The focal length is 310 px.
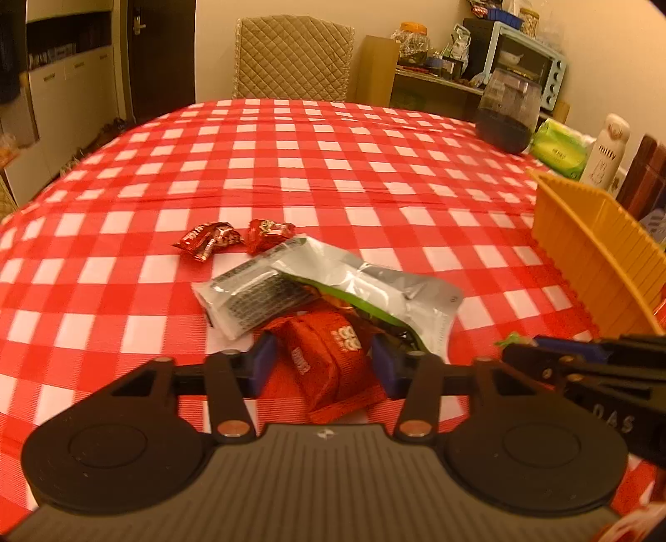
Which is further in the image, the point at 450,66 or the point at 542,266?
the point at 450,66

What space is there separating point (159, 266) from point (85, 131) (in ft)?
8.578

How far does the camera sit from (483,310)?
0.678 ft

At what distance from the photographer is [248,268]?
0.597ft

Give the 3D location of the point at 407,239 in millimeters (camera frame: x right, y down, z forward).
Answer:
(70, -20, 256)

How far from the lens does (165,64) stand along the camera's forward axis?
217.1 cm

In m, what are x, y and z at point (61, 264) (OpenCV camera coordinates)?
(-0.215, 0.001, 0.188)

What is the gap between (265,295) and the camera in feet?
0.564

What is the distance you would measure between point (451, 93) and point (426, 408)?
1576 mm

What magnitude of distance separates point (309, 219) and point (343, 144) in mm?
181

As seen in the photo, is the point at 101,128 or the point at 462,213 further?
the point at 101,128

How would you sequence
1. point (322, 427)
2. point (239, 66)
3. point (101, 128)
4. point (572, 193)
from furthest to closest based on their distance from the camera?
point (101, 128) > point (239, 66) > point (572, 193) > point (322, 427)

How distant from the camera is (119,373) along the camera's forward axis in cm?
14.0

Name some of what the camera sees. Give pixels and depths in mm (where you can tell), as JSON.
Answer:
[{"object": "clear grey packet", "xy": [254, 300]}, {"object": "orange basket", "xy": [595, 259]}, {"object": "silver pouch", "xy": [374, 292], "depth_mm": 166}, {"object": "red snack pack", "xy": [333, 355], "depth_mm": 143}]

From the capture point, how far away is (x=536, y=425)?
0.168 feet

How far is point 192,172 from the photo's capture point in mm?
301

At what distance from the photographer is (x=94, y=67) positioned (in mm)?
1631

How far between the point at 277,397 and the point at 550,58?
1.572 metres
